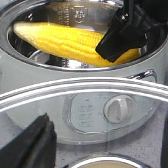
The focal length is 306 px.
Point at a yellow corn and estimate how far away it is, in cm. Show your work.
Pixel: (65, 42)
Endpoints: (71, 59), (79, 28)
Size in the image = √((79 − 71)² + (59 − 28)²) = 32 px
True size ≈ 4.5 cm
Distance = focal length × true size ÷ size in the image = 306 × 4.5 ÷ 32 = 43.0 cm
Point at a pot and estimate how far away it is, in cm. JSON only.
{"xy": [9, 60], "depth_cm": 34.8}
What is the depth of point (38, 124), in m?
0.106
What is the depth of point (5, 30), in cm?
40.3
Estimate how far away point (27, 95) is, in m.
0.191
